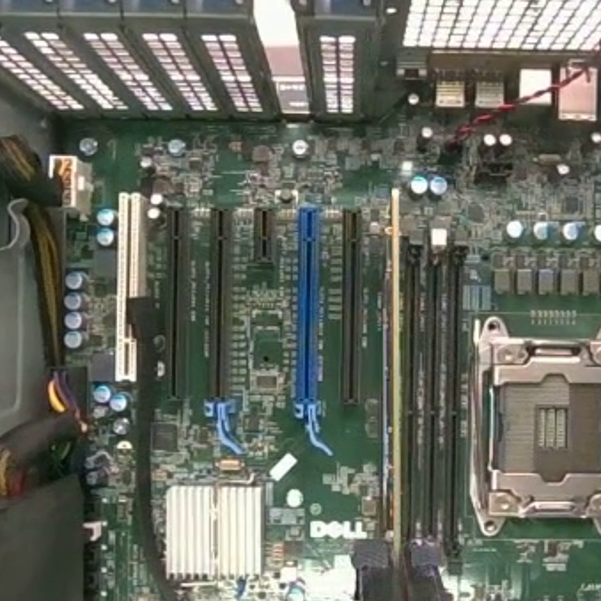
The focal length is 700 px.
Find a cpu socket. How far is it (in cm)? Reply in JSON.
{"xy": [552, 399], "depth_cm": 32.8}
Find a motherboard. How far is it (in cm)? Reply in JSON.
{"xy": [445, 334], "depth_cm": 32.9}
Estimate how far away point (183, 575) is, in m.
0.32
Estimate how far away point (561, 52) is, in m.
0.29
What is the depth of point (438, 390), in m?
0.33
